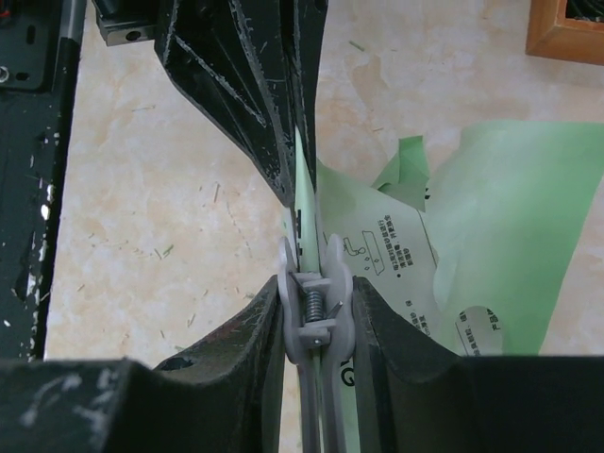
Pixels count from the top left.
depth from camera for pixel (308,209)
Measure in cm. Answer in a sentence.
The distance from the camera to pixel (308,209) is 15.8 cm.

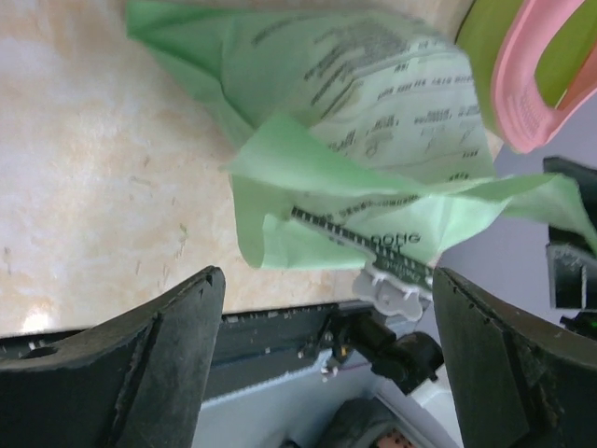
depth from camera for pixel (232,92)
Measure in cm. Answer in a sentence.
The distance from the camera to pixel (232,92) is 24.9 cm.

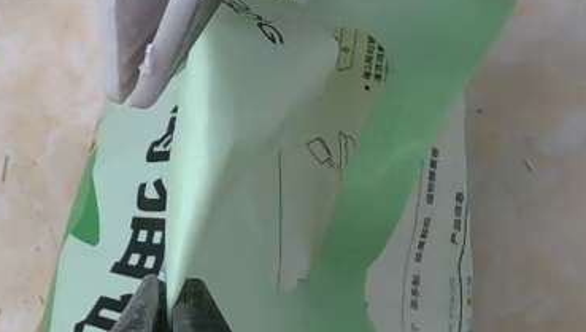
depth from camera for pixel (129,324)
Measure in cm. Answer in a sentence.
The distance from the camera to pixel (129,324) is 11.1 cm.

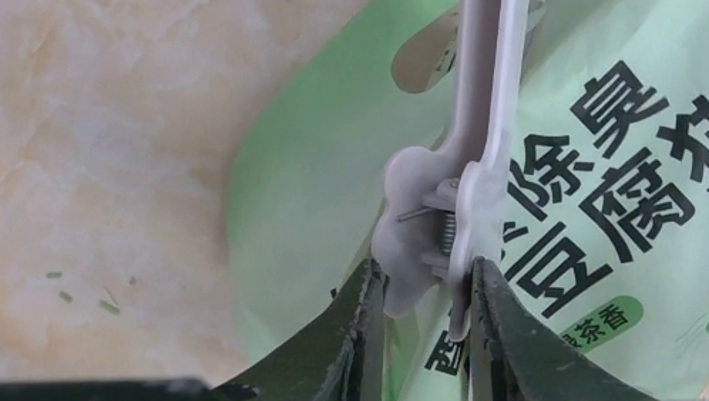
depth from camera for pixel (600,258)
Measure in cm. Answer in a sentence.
The distance from the camera to pixel (600,258) is 18.2 cm.

